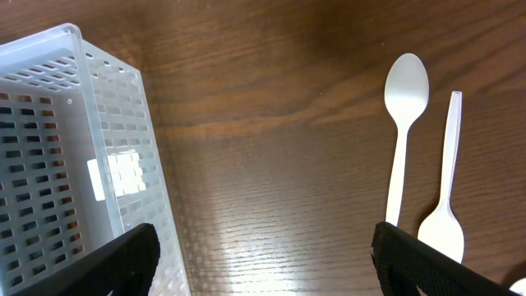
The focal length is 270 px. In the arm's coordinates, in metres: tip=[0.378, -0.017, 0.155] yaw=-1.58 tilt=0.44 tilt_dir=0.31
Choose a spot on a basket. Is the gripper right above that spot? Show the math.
Basket: pixel (66, 156)
Where the gripper would land: (286, 181)
Offset right in the image: about -0.237 m
Offset up in the image: about 0.023 m
Image right, in the arm's axes = (cos(yaw), sin(yaw)) = (cos(-1.58), sin(-1.58)) = (-0.009, -1.000)
Image up, in the arm's axes = (-sin(yaw), cos(yaw)) = (1.000, -0.009)
Move = offset right * image right + offset up * image up = -0.237 * (-0.009, -1.000) + 0.023 * (1.000, -0.009) = (0.025, 0.237) m
Target = tip + move = (0.378, -0.017) + (0.025, 0.237) = (0.403, 0.220) m
Distance to move = sqrt(0.025^2 + 0.237^2) = 0.238 m
Lined up (within 0.02 m)? 0.238 >= 0.02, so no
